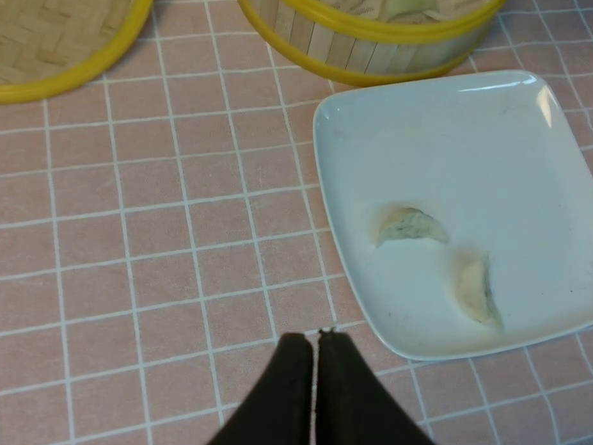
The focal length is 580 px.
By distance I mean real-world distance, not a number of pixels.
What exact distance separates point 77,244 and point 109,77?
0.147 m

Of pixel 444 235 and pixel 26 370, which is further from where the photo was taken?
pixel 444 235

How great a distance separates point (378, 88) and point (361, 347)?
215 mm

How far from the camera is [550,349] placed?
0.440 m

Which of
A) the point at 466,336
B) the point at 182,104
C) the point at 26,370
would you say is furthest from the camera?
the point at 182,104

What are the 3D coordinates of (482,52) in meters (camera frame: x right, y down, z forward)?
(0.176, -0.160, 0.548)

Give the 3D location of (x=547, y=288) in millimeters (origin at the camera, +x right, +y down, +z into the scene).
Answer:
(199, 52, 456)

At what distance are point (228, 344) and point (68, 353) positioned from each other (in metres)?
0.107

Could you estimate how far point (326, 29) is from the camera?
18.15 inches

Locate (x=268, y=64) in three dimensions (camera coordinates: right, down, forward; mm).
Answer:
(-25, -139, 510)

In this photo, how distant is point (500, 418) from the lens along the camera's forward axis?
412 mm

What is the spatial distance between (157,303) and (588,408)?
0.326 m

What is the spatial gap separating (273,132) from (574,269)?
0.270m

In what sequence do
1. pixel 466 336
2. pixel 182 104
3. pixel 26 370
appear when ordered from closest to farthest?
pixel 26 370 < pixel 466 336 < pixel 182 104

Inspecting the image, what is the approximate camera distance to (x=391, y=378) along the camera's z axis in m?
0.413

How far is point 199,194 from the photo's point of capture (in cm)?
45.4

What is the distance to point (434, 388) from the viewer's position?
1.357ft

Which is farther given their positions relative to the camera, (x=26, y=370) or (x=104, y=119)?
(x=104, y=119)

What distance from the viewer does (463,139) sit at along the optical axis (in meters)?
0.499

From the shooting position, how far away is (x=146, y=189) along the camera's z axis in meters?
0.449

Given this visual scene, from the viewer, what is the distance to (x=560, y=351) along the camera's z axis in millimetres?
440

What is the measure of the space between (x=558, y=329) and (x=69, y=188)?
388mm
